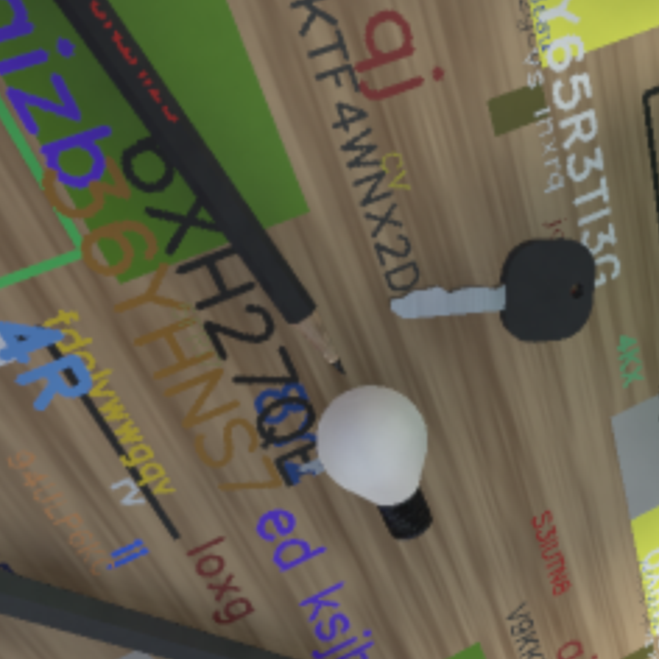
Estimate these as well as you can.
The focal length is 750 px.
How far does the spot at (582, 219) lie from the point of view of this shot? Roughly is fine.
The depth is 7 inches.
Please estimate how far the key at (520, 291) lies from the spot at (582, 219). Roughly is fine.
Around 1 inch.
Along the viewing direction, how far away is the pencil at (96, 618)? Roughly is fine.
I'd say 7 inches.
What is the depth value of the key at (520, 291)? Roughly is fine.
I'd estimate 7 inches.
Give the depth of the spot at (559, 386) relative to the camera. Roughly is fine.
Maybe 8 inches.
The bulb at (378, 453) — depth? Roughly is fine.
It's 6 inches away.
